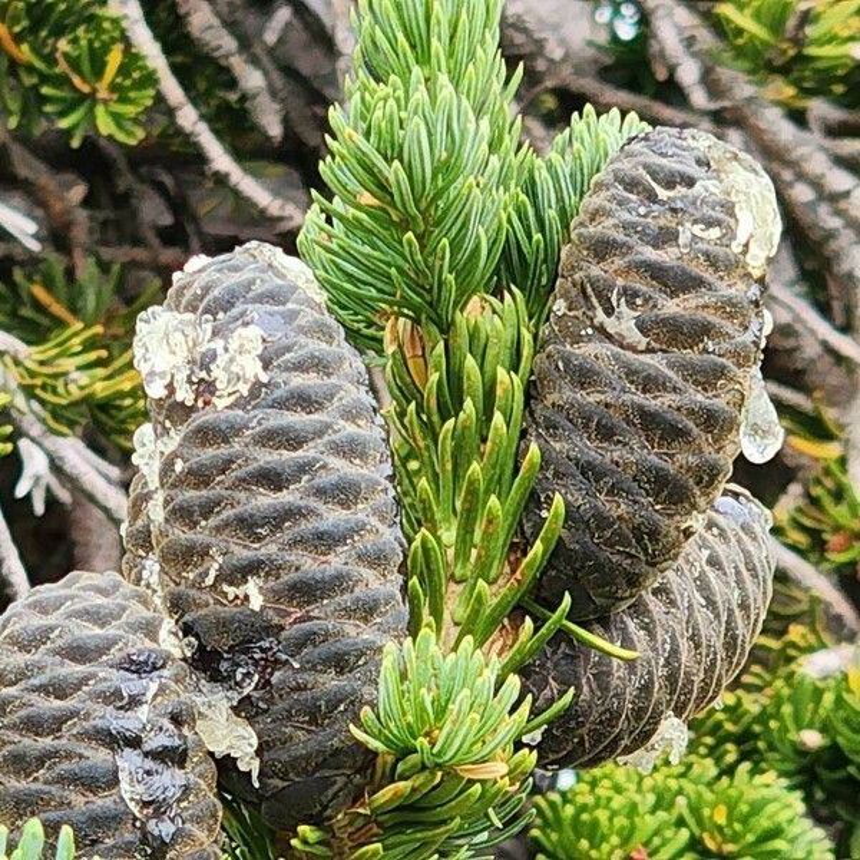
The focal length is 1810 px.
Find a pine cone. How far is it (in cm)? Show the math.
Position in the image: (270, 519)
Endpoints: (227, 257), (317, 816)
Span in the image = sqrt((317 - 227)^2 + (816 - 257)^2) = 566 px
Real span: about 8.2 cm
Depth = focal length * real span / span in the image = 1810 * 8.2 / 566 = 26.2 cm
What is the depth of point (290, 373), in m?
0.27
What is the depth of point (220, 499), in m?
0.26
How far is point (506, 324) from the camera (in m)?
0.29
